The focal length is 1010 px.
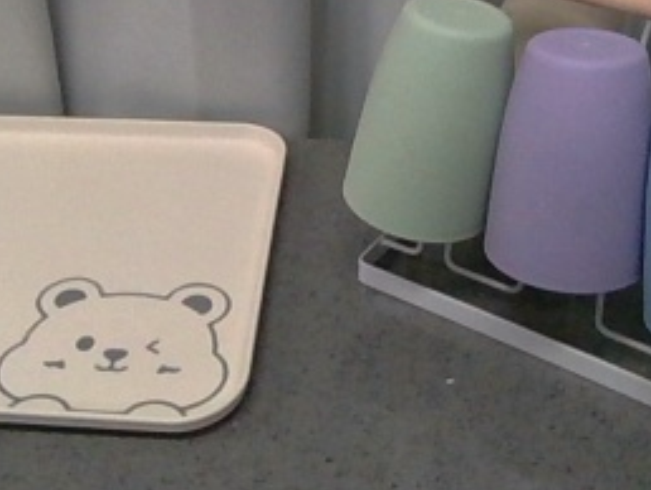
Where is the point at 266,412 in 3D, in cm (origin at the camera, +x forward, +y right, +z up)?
(48.5, -2.8, -7.8)

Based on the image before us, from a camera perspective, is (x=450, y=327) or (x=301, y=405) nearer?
(x=301, y=405)

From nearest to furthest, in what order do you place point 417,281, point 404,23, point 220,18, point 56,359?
point 404,23
point 56,359
point 417,281
point 220,18

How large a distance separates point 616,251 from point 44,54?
0.420m

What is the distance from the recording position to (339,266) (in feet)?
1.890

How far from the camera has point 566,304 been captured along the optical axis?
0.529 m

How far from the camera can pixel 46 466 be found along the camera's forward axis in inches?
18.11

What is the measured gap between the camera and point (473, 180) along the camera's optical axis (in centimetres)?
48.3

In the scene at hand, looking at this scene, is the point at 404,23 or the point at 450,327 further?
the point at 450,327

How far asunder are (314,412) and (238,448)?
1.60 inches

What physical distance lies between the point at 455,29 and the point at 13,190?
324mm

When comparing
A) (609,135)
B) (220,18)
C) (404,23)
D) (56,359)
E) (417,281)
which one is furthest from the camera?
(220,18)

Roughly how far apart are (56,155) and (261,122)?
142mm

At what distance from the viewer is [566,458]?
0.463 m

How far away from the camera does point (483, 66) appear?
17.92 inches

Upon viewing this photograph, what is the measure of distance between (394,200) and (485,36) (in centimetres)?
9.3

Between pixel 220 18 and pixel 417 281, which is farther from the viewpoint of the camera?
pixel 220 18

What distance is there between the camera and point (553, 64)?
43.2 cm

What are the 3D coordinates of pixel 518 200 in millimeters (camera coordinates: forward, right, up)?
(461, 88, 21)

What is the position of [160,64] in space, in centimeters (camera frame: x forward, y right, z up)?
(67.3, -11.3, 12.3)

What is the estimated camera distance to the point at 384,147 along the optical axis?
0.489 meters

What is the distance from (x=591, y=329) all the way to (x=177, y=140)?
0.310 metres

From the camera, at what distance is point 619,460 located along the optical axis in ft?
1.515
